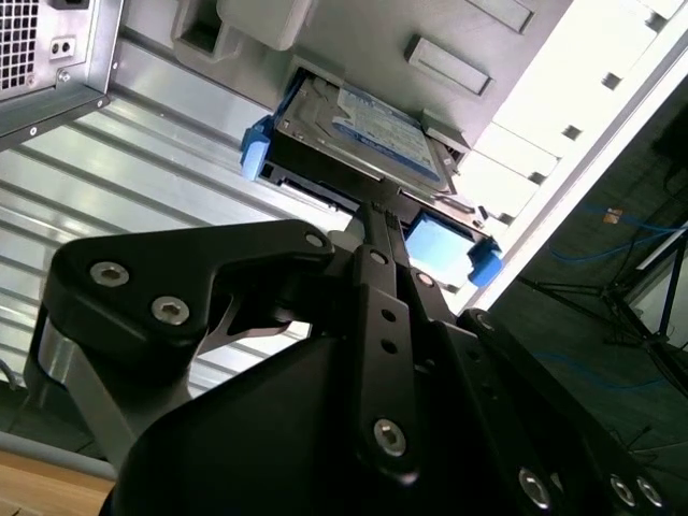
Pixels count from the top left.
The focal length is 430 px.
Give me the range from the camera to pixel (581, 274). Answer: About 4.3 ft.
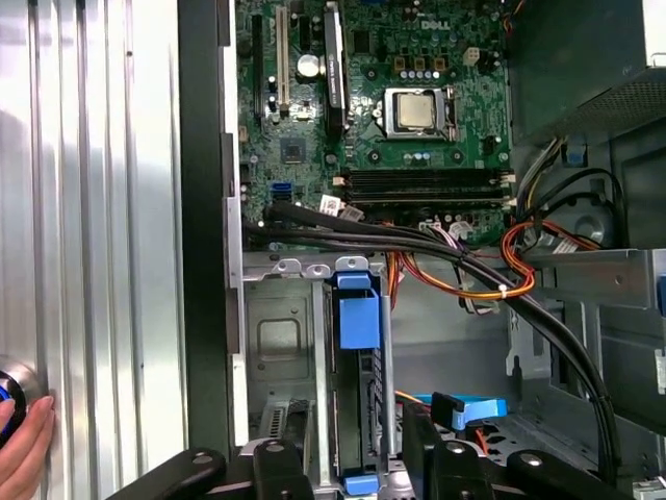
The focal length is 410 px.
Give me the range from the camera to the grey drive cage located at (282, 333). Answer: About 1.2 ft.
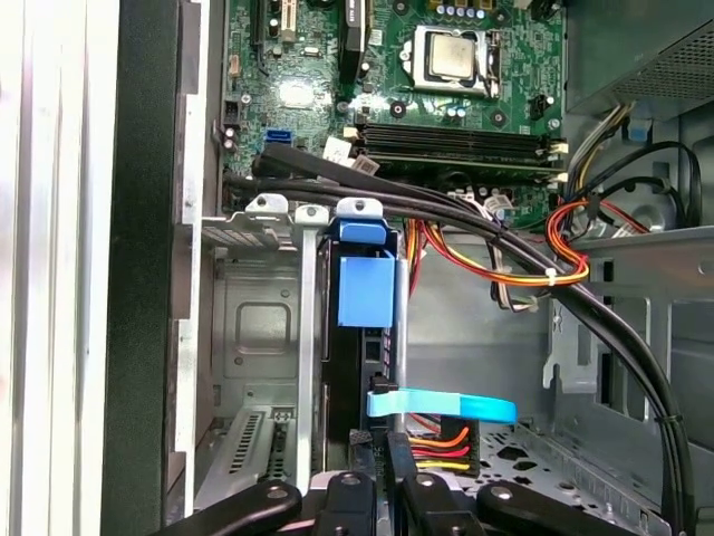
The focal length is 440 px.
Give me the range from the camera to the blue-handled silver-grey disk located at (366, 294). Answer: About 0.5 ft.
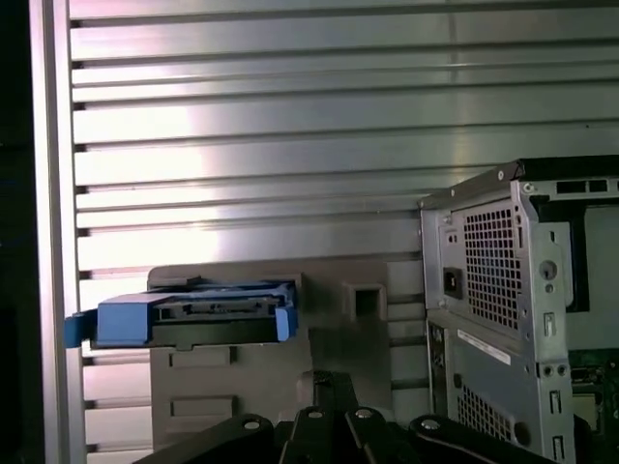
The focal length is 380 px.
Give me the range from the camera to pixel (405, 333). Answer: About 1.2 ft.
